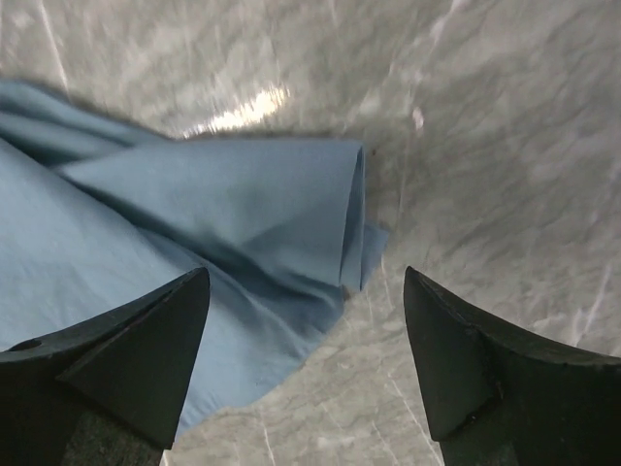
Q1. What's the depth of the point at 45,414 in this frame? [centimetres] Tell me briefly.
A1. The depth is 6.1 cm.

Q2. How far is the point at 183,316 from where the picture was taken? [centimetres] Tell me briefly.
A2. 12.0 cm, roughly.

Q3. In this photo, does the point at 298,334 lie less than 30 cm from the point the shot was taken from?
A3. Yep.

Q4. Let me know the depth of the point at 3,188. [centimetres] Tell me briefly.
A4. 16.2 cm, roughly.

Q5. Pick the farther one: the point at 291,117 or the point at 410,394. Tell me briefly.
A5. That would be the point at 410,394.

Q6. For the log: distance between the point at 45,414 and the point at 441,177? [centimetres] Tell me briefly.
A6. It's about 14.3 cm.

